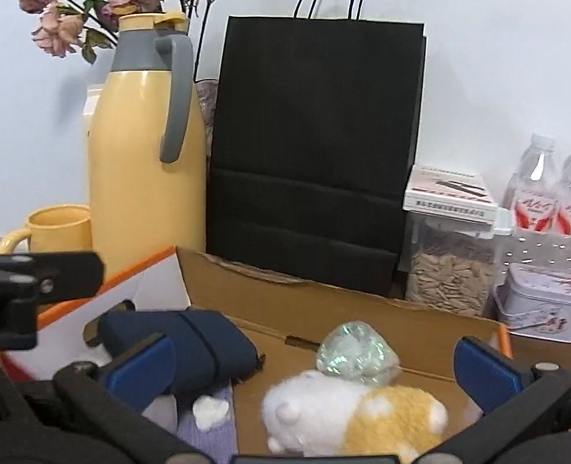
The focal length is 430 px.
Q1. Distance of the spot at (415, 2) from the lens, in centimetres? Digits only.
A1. 50.4

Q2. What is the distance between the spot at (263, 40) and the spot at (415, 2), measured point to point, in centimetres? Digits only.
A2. 21.6

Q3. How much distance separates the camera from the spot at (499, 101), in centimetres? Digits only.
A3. 50.3

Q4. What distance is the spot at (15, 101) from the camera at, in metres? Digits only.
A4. 0.833

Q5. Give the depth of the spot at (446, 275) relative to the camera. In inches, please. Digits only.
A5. 18.2

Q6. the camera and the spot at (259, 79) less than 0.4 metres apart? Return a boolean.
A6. False

